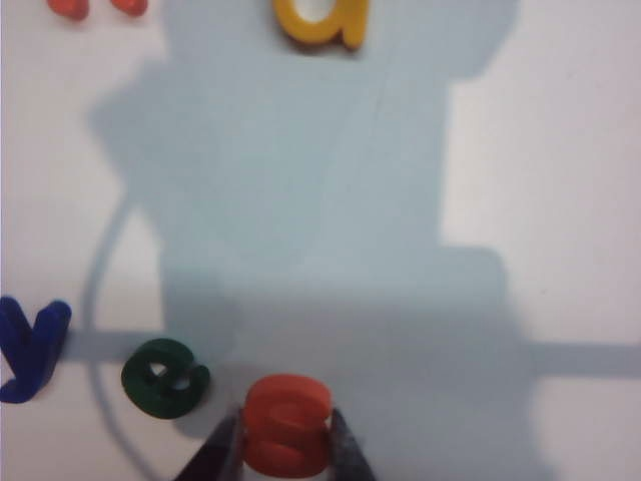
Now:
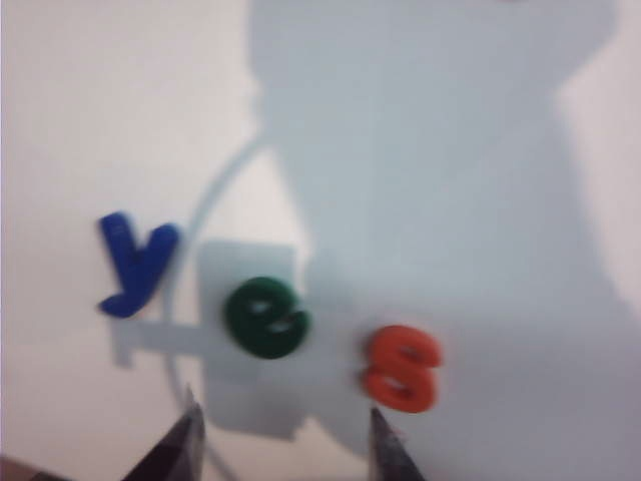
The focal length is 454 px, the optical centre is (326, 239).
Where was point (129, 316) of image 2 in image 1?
[27, 399]
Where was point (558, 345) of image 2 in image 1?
[431, 359]
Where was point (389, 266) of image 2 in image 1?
[273, 311]
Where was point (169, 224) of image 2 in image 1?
[57, 301]
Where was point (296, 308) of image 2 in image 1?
[192, 364]
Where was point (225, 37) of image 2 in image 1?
[81, 122]
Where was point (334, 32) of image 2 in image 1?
[184, 109]
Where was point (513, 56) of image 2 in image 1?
[345, 116]
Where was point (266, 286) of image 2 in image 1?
[160, 347]
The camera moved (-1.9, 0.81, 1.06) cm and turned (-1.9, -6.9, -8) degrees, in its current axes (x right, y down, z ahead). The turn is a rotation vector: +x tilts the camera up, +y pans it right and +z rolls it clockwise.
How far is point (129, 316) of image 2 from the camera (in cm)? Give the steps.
In image 1: (27, 399)
Lens distortion: small
With the camera's turn undone = (27, 399) rotated by (1.9, 6.9, 8) degrees = (86, 336)
Disparity in x = 86 - 129 = -43 px
Pixels from centre = 86 - 326 = -240 px
Depth = (focal length * move right - pixels from centre * move ahead) / disparity = (454 * (-1.9) - (-240) * 1.06) / (-43) = (-862.6 - (-254.4)) / (-43) = -608.2 / (-43) = 14.1 cm
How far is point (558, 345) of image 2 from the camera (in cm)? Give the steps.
In image 1: (431, 359)
Lens distortion: small
With the camera's turn undone = (431, 359) rotated by (1.9, 6.9, 8) degrees = (472, 364)
Disparity in x = 472 - 558 = -86 px
Pixels from centre = 472 - 326 = 146 px
Depth = (focal length * move right - pixels from centre * move ahead) / disparity = (454 * (-1.9) - 146 * 1.06) / (-86) = (-862.6 - 154.76) / (-86) = -1017.36 / (-86) = 11.8 cm
